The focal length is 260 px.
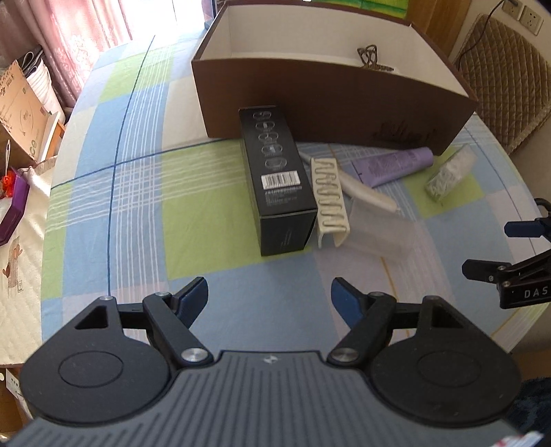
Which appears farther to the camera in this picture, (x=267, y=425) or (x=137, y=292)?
(x=137, y=292)

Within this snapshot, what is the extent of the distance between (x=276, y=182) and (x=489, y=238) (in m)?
0.31

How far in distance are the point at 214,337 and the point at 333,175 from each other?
19.1 centimetres

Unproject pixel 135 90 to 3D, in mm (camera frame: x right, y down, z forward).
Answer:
(-235, -226, 362)

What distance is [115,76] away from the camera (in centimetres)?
38.9

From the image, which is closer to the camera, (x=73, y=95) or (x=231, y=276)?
(x=231, y=276)

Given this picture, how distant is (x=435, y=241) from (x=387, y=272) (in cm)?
7.8

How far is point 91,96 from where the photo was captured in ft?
1.19

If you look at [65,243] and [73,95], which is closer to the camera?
[65,243]

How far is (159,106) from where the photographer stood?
13.48 inches

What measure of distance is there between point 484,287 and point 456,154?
0.17 metres

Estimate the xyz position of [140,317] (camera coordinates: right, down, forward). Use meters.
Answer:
(-0.051, 0.038, 0.086)

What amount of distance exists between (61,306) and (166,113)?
30.1cm

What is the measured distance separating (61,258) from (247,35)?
0.45 metres

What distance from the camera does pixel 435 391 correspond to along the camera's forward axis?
4.0cm

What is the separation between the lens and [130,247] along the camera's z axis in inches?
9.82

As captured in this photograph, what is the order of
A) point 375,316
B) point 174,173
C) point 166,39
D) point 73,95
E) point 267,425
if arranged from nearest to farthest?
point 267,425, point 375,316, point 174,173, point 166,39, point 73,95

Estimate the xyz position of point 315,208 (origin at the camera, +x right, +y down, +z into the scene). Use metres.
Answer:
(0.034, -0.009, 0.191)

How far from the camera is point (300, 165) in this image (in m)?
0.21

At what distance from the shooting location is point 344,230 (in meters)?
0.21

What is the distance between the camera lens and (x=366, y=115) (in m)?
0.26

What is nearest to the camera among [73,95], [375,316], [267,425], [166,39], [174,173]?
[267,425]

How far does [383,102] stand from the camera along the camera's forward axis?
235 mm
